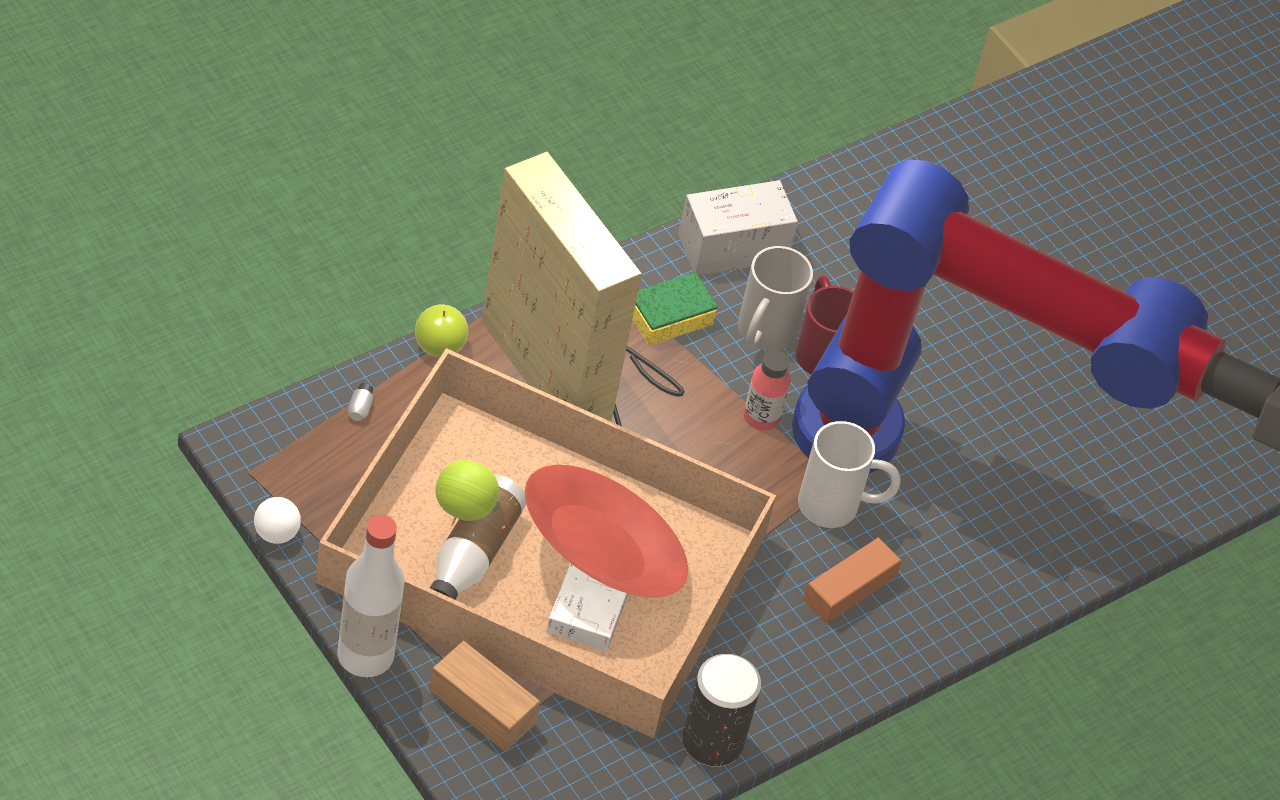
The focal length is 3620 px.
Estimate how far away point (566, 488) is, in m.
3.925
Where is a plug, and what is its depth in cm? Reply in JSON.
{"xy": [361, 402], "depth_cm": 398.5}
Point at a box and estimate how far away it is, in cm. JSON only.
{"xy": [559, 288], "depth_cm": 389.1}
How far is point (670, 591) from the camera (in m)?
3.854
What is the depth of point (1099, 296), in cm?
376.2
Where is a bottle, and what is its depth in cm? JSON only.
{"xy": [477, 541], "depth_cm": 385.1}
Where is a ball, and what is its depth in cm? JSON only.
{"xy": [277, 520], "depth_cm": 384.9}
